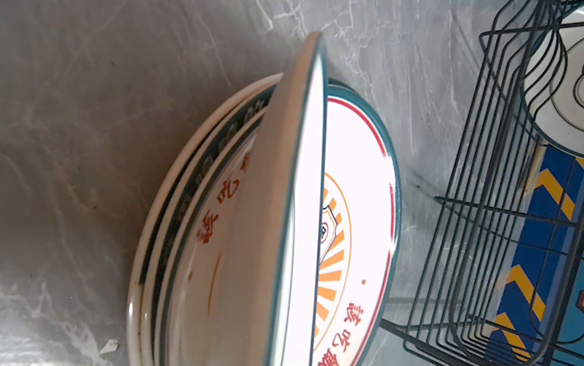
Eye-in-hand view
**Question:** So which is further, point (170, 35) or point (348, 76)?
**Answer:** point (348, 76)

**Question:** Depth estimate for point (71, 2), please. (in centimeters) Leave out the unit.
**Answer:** 11.7

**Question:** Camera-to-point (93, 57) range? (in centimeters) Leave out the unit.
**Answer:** 12.5

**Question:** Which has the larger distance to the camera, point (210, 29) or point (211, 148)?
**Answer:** point (210, 29)

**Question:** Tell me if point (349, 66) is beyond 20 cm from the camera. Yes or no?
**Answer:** yes

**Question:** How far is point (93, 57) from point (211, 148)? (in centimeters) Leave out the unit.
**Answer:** 5.0

